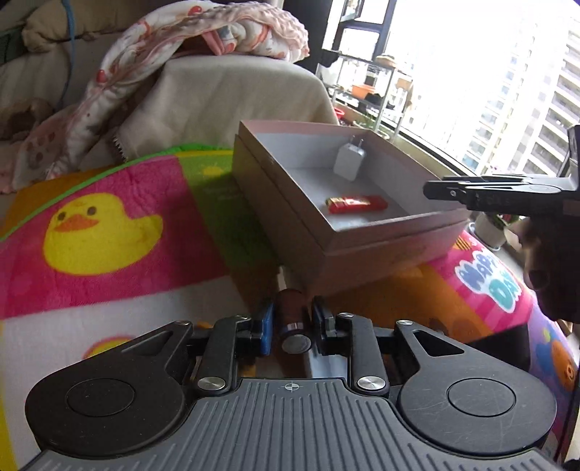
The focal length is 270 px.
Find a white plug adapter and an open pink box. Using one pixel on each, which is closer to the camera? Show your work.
White plug adapter: pixel (350, 159), depth: about 32.9 cm
Open pink box: pixel (363, 239), depth: about 16.7 cm
Compare the depths: 16.7 < 32.9
Closer: open pink box
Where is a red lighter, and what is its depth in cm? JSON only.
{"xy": [357, 205], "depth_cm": 27.9}
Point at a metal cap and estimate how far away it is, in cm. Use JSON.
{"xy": [292, 319], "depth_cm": 11.6}
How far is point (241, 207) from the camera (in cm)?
26.2
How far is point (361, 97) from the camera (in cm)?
197.9
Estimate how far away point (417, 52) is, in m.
1.821
